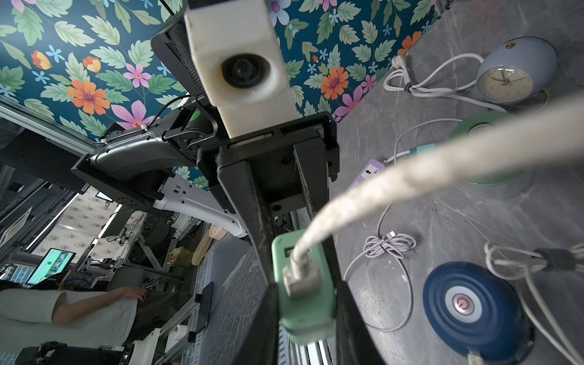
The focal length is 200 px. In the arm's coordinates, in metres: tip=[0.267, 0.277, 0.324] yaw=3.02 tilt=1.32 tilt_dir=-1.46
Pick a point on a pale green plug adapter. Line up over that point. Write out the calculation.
Pale green plug adapter: pixel (307, 314)
Where the gripper would land: (302, 294)
Gap right in the image ≈ 0.010 m
Gap up in the image ≈ -0.011 m
Image right, in the arm's axes = (cos(yaw), sin(yaw)) = (cos(3.02), sin(3.02)) = (-0.993, 0.121)
Image up, in the arm's axes = (-sin(yaw), cos(yaw)) = (-0.121, -0.993)
Move = gap right · image right + gap up · image up = 0.010 · (-0.993, 0.121) + (-0.011) · (-0.121, -0.993) = (-0.009, 0.012) m
Goal = tip + move = (0.267, 0.277) + (-0.009, 0.012) = (0.258, 0.289) m
Distance to move = √((-0.009)² + 0.012²) = 0.015 m
Lined up before moving (within 0.02 m)? 0.015 < 0.02, so yes
